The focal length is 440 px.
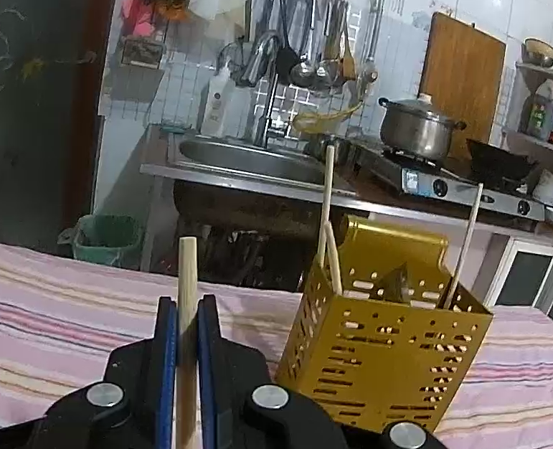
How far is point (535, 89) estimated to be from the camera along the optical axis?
176.8 cm

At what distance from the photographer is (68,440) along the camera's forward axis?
0.185 feet

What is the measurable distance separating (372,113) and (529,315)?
116.3 cm

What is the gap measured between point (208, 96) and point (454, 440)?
1.339m

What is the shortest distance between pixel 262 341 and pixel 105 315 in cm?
16.0

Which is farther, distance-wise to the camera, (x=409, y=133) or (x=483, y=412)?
(x=409, y=133)

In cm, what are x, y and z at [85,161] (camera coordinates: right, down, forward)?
(-69.1, -23.2, 150.1)

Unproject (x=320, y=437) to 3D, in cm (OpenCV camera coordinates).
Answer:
(0.8, 3.4, 6.5)

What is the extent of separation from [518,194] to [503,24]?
0.822 meters

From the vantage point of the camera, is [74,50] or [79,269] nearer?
[79,269]

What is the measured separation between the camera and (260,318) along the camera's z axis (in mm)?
482

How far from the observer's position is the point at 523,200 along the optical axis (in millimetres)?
1413

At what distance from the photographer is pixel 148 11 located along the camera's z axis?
4.316 ft

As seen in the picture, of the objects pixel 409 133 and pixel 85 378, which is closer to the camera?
pixel 85 378

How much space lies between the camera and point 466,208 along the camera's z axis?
1.343 m

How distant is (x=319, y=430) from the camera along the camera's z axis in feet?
0.219

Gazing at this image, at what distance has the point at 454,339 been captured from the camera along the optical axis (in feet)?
1.094

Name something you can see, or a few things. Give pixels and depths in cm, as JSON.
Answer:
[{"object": "gold perforated holder", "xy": [384, 355], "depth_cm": 32.8}]
